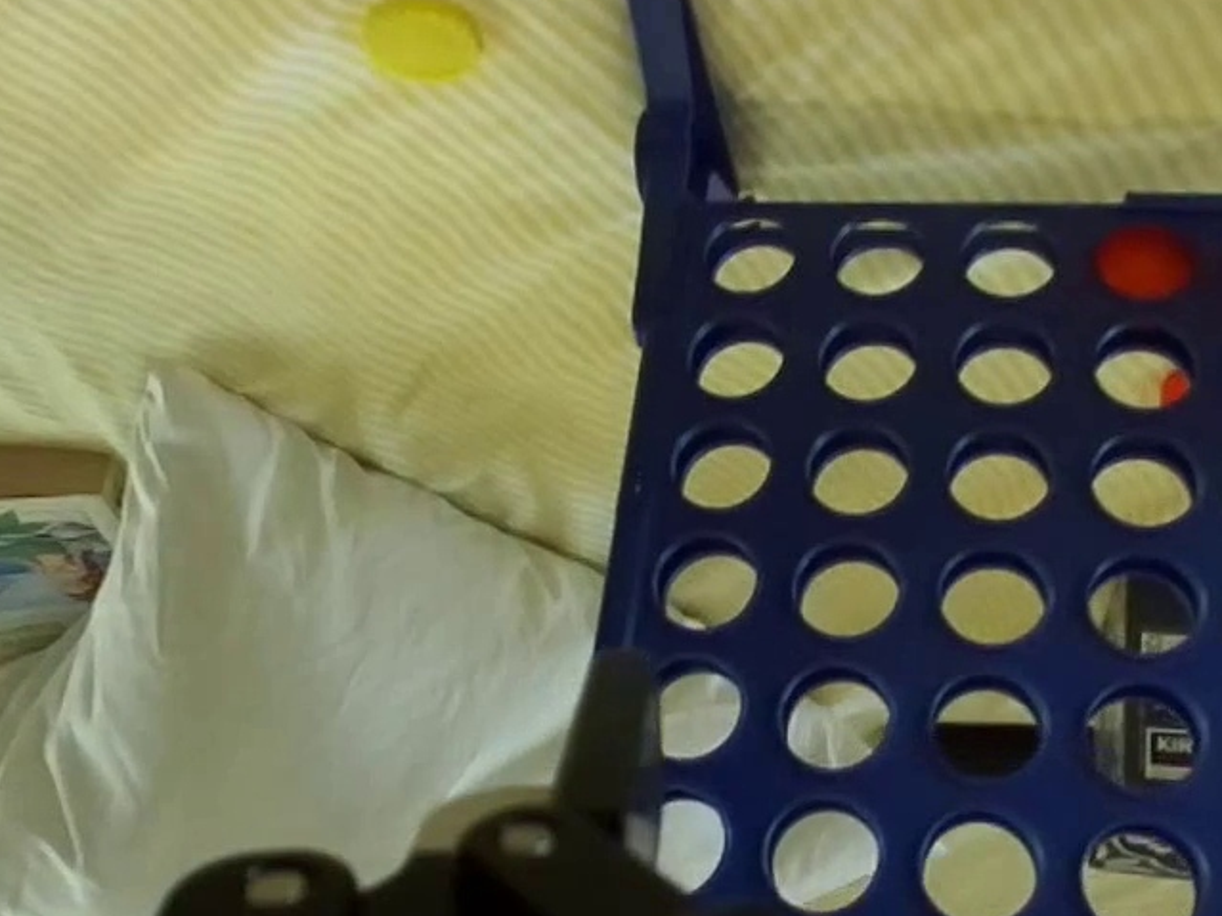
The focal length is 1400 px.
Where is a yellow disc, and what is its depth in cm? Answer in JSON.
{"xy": [419, 35], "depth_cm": 38.7}
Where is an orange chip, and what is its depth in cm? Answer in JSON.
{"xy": [1142, 261], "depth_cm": 36.1}
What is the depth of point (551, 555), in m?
0.641
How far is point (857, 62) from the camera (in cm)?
38.5
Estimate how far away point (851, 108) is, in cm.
39.9
